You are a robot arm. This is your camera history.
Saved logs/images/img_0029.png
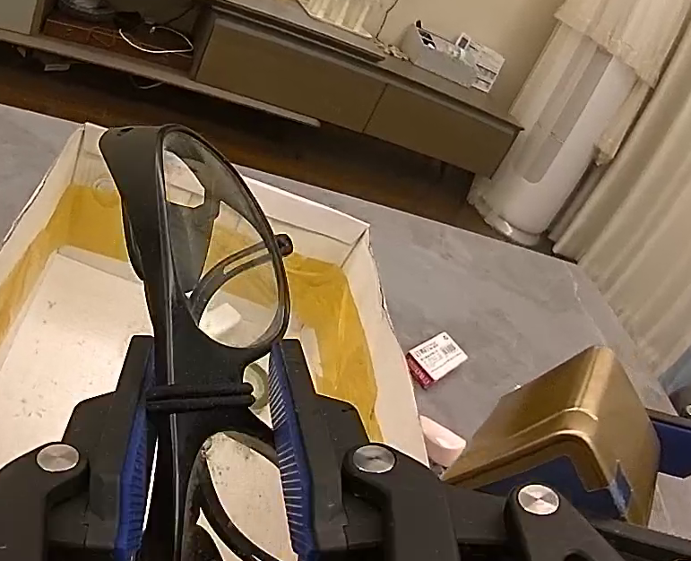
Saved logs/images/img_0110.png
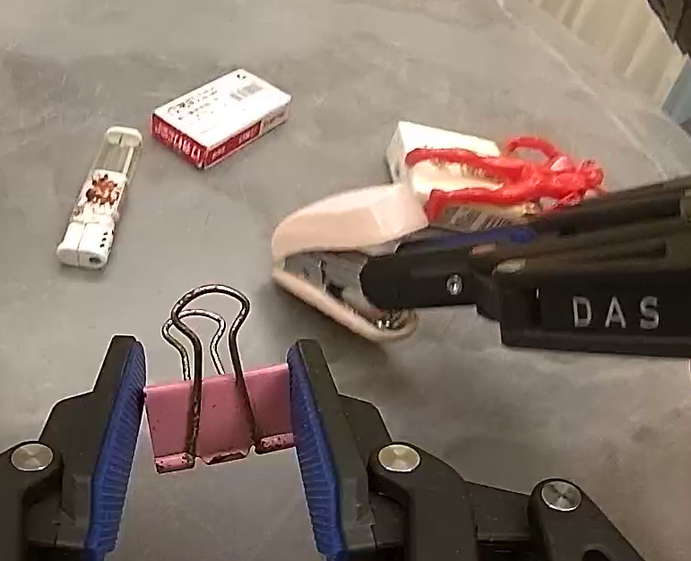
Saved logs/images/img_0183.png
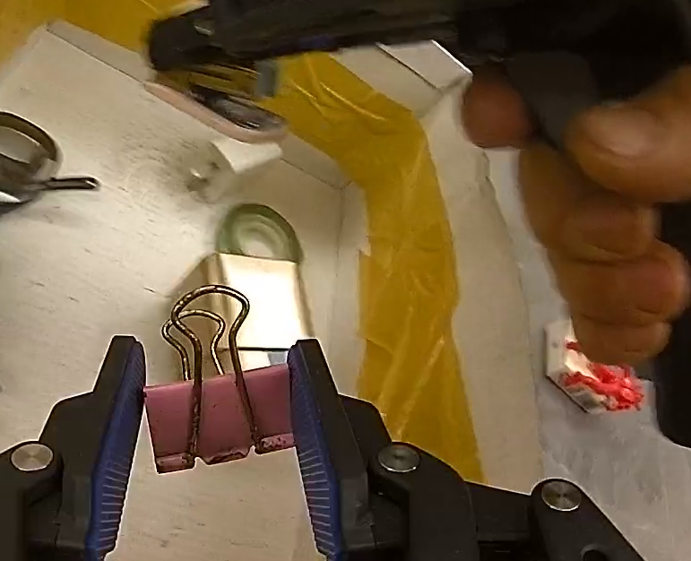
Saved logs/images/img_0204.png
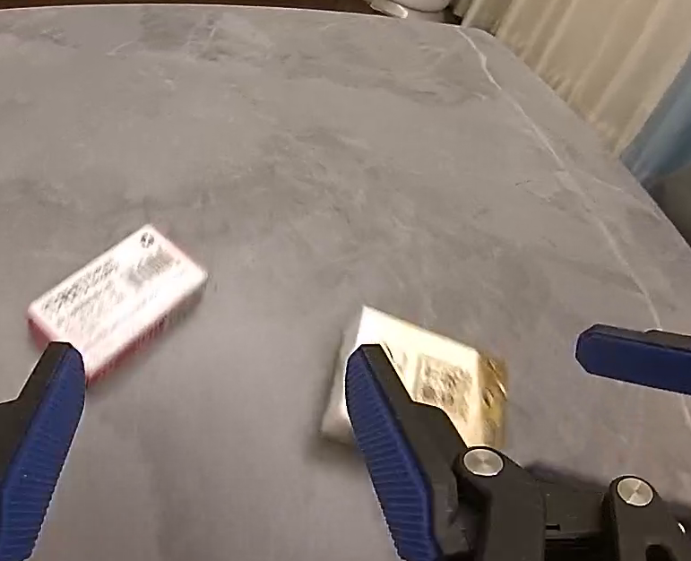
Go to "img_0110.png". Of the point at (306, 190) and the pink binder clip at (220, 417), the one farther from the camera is the point at (306, 190).
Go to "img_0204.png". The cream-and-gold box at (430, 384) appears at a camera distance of 22 centimetres.
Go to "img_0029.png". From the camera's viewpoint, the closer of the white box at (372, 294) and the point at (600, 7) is the white box at (372, 294).
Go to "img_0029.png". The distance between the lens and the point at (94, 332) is 36 centimetres.
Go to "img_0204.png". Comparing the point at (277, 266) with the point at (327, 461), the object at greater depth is the point at (277, 266).
